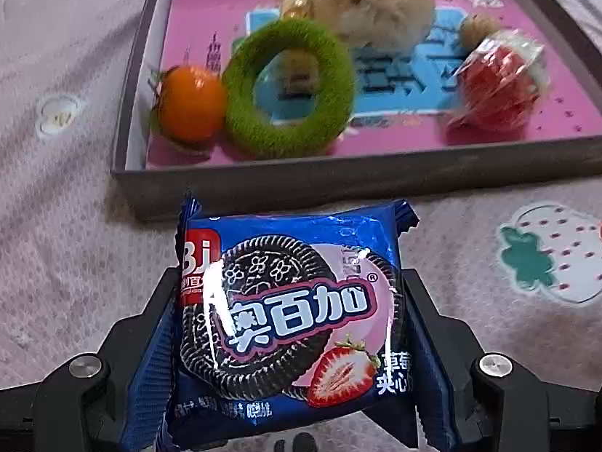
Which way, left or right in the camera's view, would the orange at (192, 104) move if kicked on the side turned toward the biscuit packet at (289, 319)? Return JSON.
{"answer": "left"}
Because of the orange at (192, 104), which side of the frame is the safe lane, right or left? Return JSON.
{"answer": "right"}
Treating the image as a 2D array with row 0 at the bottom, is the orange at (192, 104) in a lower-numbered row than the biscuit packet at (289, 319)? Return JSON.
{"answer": "no"}
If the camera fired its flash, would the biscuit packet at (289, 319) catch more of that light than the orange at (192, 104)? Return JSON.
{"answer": "yes"}
